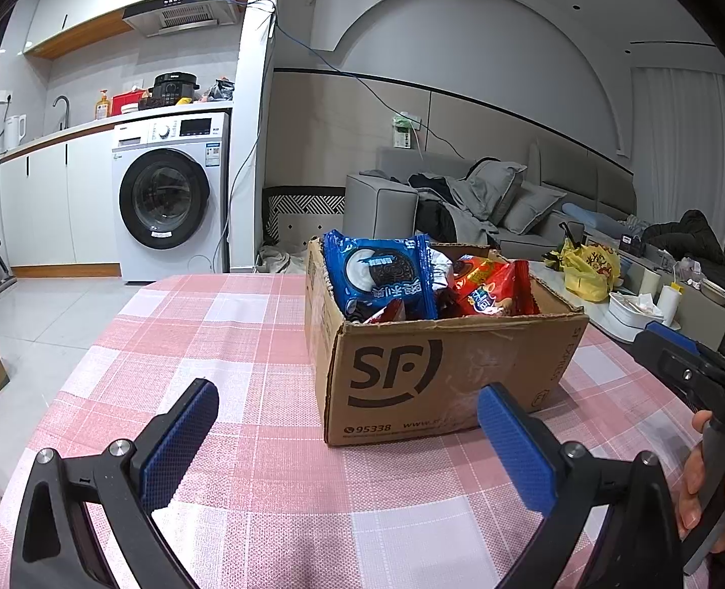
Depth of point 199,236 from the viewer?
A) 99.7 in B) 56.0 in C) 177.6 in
B
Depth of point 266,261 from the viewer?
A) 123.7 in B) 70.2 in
B
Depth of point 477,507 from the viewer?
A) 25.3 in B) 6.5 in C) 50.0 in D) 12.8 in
B
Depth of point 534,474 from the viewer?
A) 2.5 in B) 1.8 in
A
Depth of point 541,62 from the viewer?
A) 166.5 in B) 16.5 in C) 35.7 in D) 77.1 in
D
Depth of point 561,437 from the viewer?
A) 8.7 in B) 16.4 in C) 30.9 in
A
